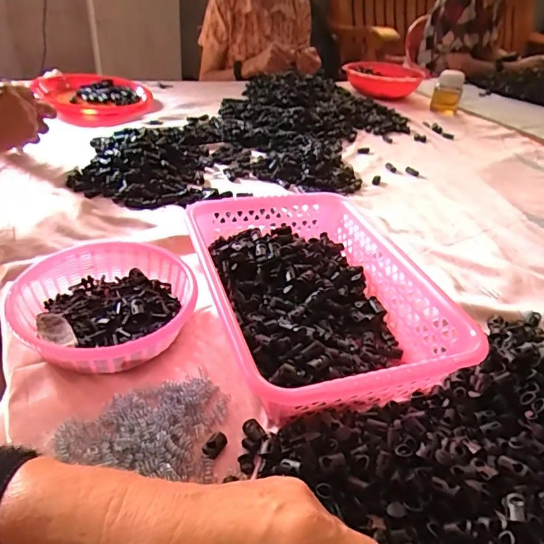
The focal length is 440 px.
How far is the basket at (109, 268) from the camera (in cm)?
44.0
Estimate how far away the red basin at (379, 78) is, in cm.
135.3
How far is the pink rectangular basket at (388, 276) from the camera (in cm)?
46.9
